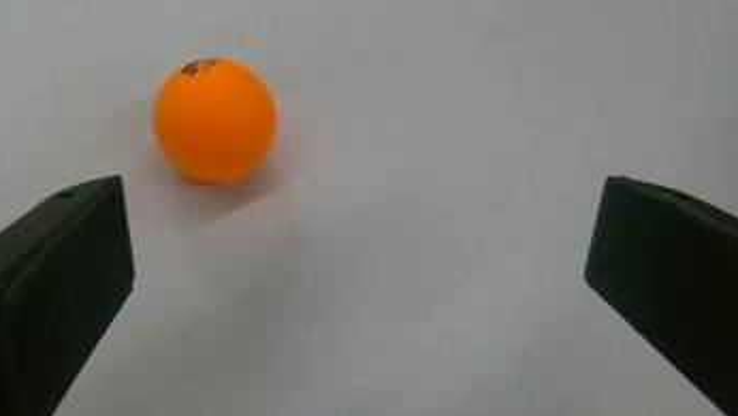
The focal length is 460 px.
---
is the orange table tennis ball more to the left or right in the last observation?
Left.
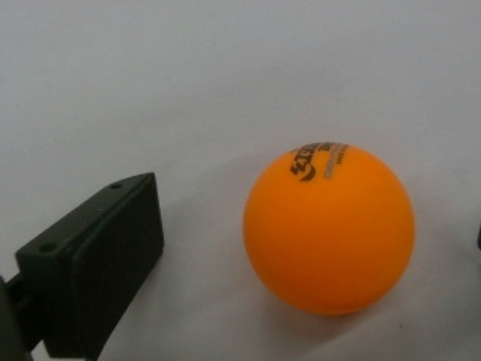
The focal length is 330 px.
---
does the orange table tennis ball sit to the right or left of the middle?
Right.
